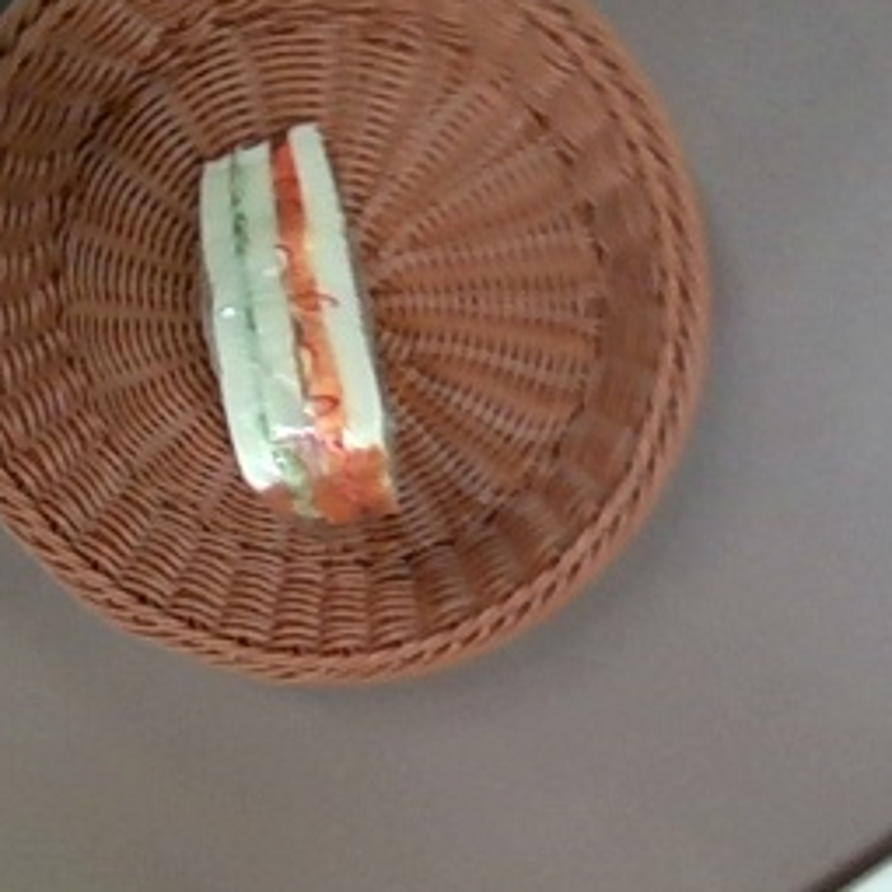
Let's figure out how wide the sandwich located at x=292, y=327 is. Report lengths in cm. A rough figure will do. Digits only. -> 5
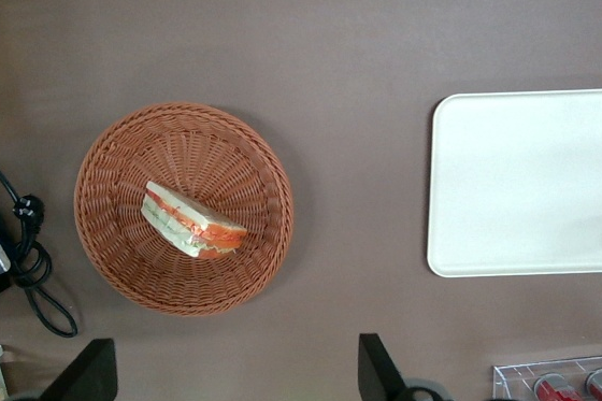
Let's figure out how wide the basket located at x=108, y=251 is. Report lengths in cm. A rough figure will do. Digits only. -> 29
